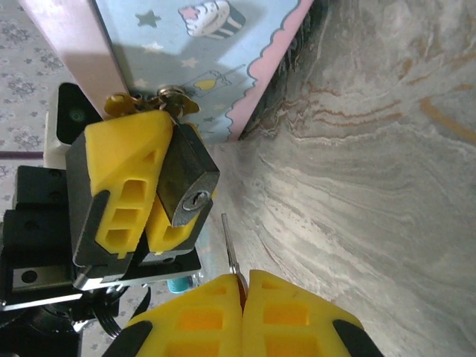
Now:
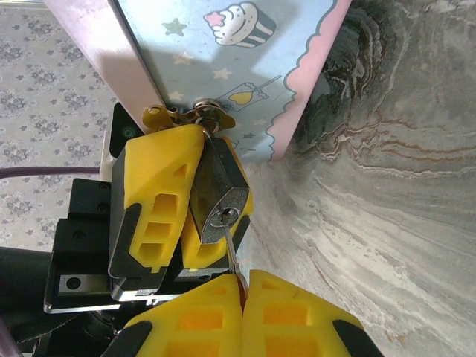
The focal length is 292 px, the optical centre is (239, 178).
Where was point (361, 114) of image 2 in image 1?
[296, 86]
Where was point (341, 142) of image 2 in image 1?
[280, 116]
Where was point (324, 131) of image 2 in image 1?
[266, 107]
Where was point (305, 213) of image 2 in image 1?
[252, 193]
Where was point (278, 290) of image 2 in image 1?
on the gripper
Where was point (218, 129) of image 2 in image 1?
moved
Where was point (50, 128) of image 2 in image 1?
out of view
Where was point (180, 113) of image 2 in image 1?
moved
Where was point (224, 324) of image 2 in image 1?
on the gripper
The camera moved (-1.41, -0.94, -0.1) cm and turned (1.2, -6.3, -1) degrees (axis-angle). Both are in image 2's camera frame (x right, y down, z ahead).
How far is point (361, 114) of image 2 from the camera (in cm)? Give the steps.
In image 1: (296, 86)
Lens distortion: small
With the camera's turn undone = (296, 86) rotated by (-1.2, 6.3, 1) degrees = (331, 91)
Shift in x = 331 - 361 = -30 px
Pixels from centre = 331 - 239 = 92 px
Depth = (focal length · move right - pixels from centre · move ahead) / shift = (292 · (-1.41) - 92 · (-0.1)) / (-30) = (-411.72 - (-9.2)) / (-30) = -402.52 / (-30) = 13.4 cm
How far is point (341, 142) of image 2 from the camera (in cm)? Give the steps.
In image 1: (280, 116)
Lens distortion: small
With the camera's turn undone = (280, 116) rotated by (-1.2, 6.3, 1) degrees = (314, 122)
Shift in x = 314 - 341 = -27 px
Pixels from centre = 314 - 239 = 75 px
Depth = (focal length · move right - pixels from centre · move ahead) / shift = (292 · (-1.41) - 75 · (-0.1)) / (-27) = (-411.72 - (-7.5)) / (-27) = -404.22 / (-27) = 15.0 cm
